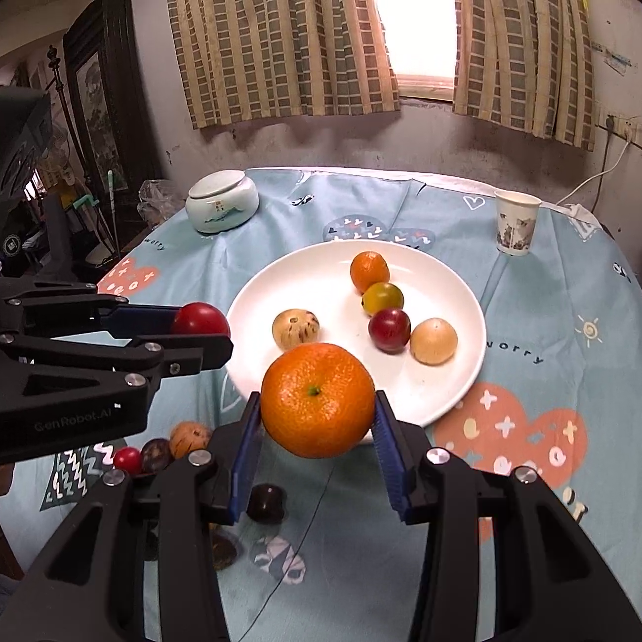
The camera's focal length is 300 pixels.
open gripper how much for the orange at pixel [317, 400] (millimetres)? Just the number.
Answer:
41
